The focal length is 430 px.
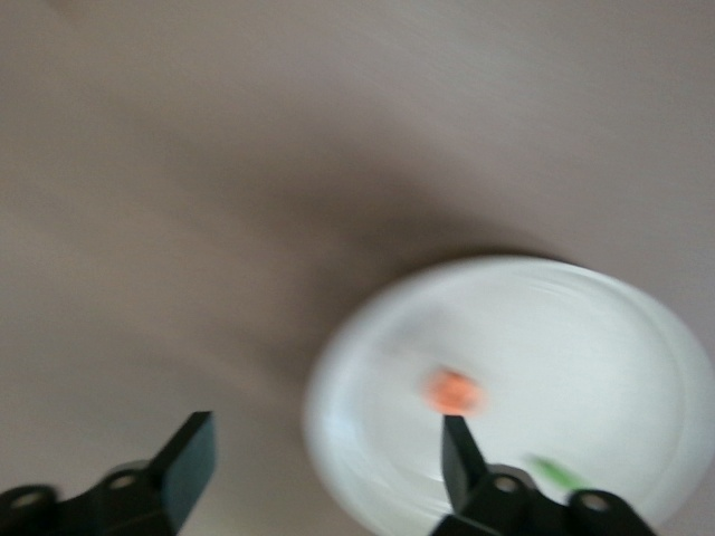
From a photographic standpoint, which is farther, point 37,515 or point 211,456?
point 211,456

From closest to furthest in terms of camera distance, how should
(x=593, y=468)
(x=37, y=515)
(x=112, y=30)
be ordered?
1. (x=37, y=515)
2. (x=112, y=30)
3. (x=593, y=468)

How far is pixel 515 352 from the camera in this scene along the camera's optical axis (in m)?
0.235

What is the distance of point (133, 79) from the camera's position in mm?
210

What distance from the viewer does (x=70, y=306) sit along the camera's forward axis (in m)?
0.258

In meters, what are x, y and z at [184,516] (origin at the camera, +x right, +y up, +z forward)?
(-0.052, -0.073, 0.126)

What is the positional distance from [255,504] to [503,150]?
275 millimetres

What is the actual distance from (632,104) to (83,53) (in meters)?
0.260

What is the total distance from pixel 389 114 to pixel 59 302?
0.222 meters

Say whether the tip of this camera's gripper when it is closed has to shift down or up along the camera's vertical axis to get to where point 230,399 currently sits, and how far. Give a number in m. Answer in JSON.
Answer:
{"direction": "down", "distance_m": 0.021}

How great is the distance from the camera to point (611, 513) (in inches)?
3.74

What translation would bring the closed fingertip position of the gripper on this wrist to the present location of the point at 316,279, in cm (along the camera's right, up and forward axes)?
(-1.3, 5.4, 7.2)

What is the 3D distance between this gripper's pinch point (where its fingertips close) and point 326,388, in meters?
0.064

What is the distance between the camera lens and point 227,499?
29.7cm

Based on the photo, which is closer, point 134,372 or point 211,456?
point 211,456

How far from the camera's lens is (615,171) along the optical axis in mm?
203

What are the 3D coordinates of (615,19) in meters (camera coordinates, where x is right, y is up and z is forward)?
(0.109, 0.107, 0.183)

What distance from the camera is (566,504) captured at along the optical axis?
0.333 ft

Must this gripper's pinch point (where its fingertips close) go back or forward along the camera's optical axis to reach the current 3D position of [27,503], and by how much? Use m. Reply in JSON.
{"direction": "back", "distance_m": 0.065}

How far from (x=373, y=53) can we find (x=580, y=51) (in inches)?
3.58

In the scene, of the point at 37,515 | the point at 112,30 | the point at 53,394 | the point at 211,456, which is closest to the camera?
the point at 37,515

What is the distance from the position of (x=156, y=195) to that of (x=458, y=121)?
0.524 feet

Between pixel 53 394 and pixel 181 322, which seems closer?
pixel 181 322

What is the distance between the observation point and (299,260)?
23.3 cm

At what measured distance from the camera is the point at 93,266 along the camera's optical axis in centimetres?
24.7

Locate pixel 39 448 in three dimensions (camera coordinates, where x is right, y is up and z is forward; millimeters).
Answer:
(-224, -125, 299)

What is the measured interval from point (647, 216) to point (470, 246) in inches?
3.36
